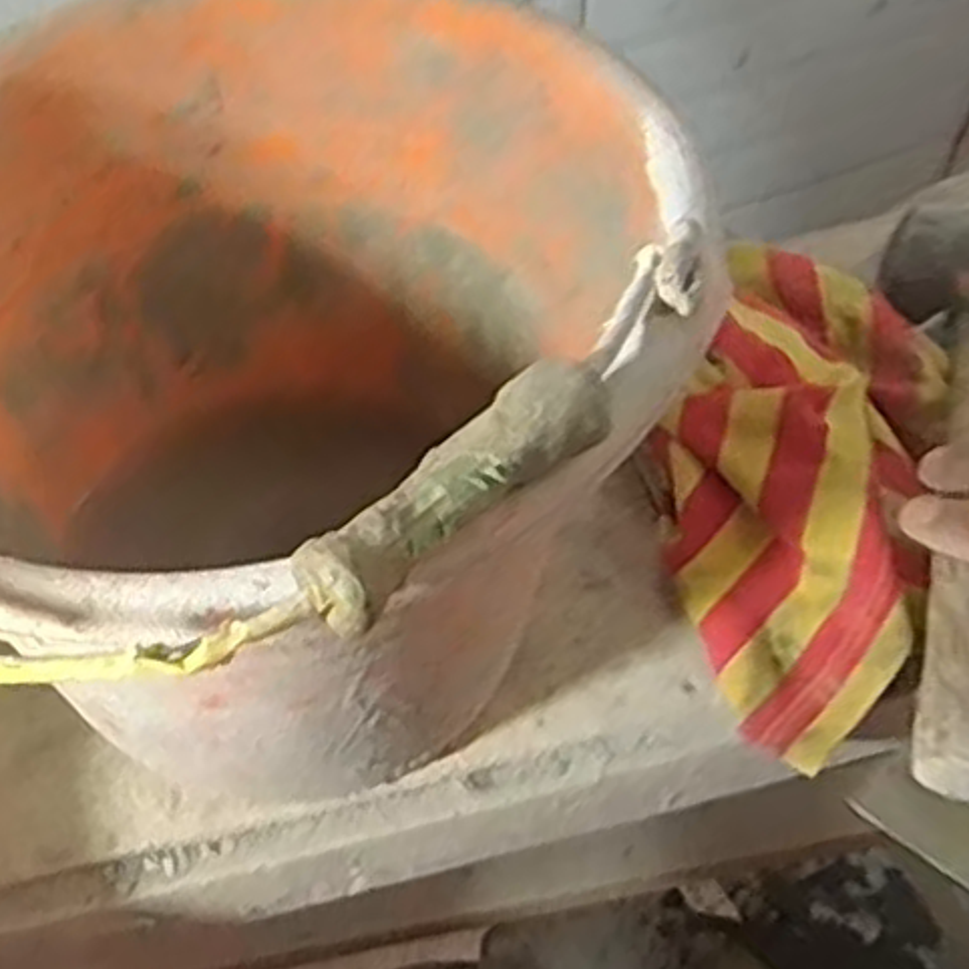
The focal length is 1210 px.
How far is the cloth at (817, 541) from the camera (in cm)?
46.7
